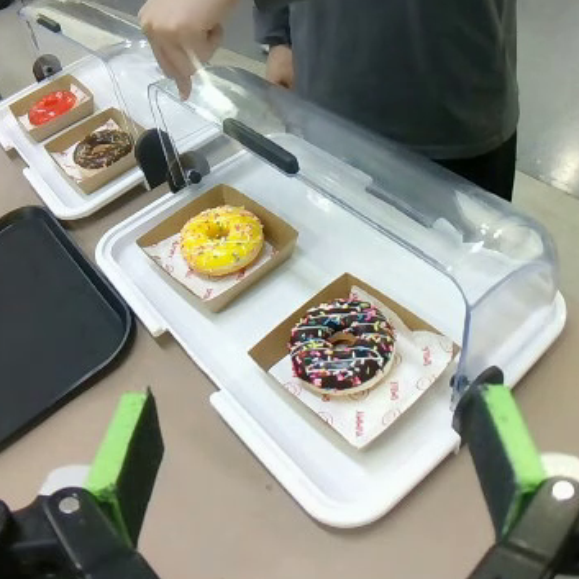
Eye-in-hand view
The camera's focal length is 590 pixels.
**Placing a thin print of this photo face down on a lightbox and looking down through the paper, which side would the black tray at (9, 325) appear on: right or left?**
Right.

**With the gripper at the image centre, which of its sides is more likely to bump the black tray at (9, 325), right or left?**
Left.

